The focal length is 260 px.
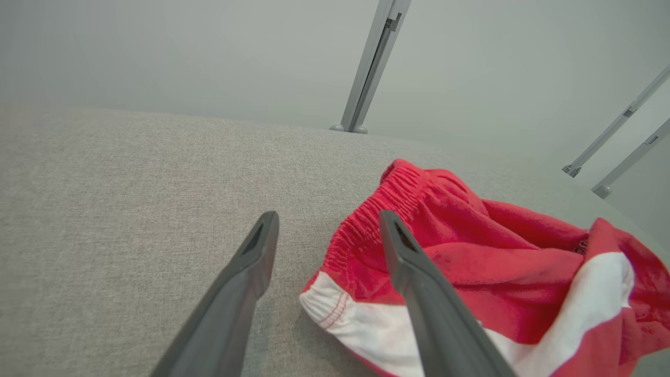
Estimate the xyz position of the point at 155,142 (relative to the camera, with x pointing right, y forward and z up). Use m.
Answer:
(-0.169, 0.237, 0.055)

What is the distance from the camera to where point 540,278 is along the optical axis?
0.162 m

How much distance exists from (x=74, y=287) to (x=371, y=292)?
15.6 centimetres

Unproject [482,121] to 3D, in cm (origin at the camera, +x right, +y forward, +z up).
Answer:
(45.4, 77.9, 24.4)

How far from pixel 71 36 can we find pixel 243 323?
0.622m

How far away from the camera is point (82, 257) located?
0.460ft

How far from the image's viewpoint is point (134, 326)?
0.124 m

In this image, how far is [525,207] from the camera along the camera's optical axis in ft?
1.105

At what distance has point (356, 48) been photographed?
547mm

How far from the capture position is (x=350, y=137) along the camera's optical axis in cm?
36.3

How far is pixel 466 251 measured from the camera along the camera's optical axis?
5.59 inches

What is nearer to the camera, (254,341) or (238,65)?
(254,341)

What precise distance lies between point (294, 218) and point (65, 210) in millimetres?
151

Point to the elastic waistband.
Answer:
(377, 209)

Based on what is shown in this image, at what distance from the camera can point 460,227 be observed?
0.150 meters

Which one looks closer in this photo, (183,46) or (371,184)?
(371,184)

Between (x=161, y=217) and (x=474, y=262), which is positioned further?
(x=161, y=217)

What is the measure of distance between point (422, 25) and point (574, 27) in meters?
0.441
